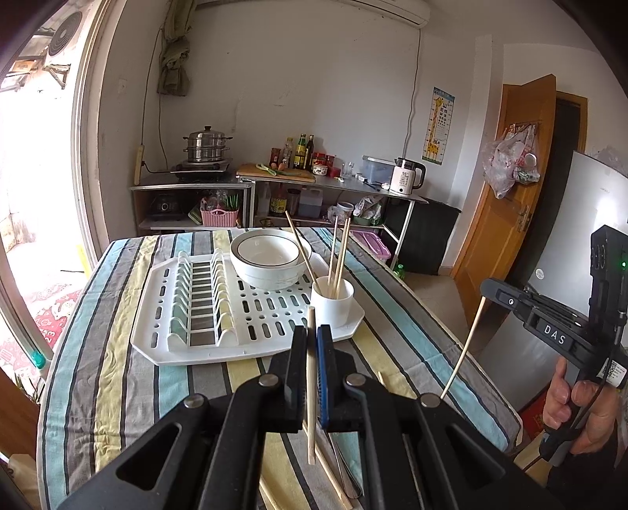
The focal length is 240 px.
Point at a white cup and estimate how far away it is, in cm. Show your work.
Pixel: (332, 312)
Endpoints: (310, 299), (350, 306)
Size in pixels = √((350 - 310)² + (306 - 299)²) = 41 px
Actual size ≈ 6.4 cm
Depth = focal length · actual size / size in pixels = 240 · 6.4 / 41 = 37.5 cm
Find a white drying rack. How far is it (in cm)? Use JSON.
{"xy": [197, 314], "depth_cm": 37.3}
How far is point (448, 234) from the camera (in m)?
1.91
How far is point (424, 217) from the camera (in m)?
1.80
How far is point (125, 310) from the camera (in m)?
0.34
